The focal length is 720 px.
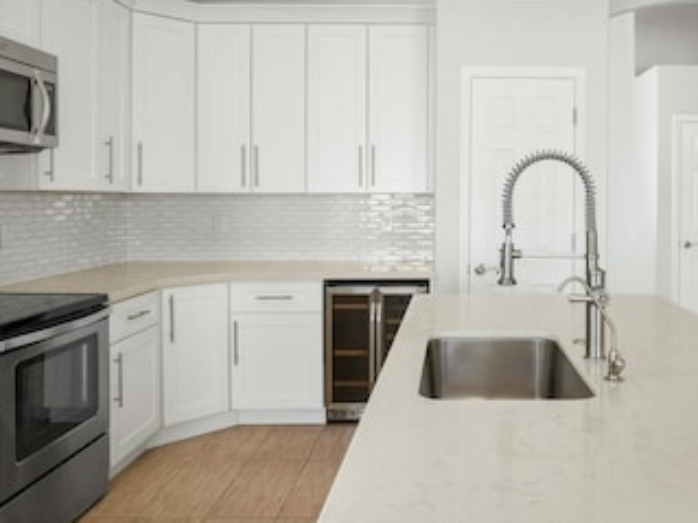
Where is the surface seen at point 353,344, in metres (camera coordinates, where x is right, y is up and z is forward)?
(0.04, -0.46, 4.18)

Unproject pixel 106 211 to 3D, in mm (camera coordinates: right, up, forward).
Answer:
(-1464, 326, 4718)

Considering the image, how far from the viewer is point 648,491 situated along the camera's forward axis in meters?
0.92

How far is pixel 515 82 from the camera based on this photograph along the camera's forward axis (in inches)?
162

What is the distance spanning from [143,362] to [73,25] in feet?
5.50

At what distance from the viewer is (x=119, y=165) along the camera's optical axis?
162 inches

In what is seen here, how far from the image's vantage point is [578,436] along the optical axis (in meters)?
1.14

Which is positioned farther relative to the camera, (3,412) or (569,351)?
(3,412)

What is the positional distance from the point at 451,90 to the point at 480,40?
0.34 m

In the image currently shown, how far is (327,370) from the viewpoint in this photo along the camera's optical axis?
424 centimetres

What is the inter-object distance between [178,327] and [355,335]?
940 mm

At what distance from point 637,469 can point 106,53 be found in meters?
3.69

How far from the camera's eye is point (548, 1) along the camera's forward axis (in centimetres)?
404

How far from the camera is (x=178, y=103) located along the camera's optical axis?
173 inches

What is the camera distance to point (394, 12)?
432cm

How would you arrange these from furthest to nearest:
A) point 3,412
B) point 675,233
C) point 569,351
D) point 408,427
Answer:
point 675,233
point 3,412
point 569,351
point 408,427

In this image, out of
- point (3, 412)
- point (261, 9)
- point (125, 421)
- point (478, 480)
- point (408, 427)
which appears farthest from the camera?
point (261, 9)

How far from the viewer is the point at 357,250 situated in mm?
4786

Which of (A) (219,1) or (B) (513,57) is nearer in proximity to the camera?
(B) (513,57)

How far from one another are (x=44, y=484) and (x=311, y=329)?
5.30ft

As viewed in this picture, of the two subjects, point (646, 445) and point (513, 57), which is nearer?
point (646, 445)

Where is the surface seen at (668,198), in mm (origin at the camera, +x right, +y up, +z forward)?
(2746, 535, 5857)

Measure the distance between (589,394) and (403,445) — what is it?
52 cm
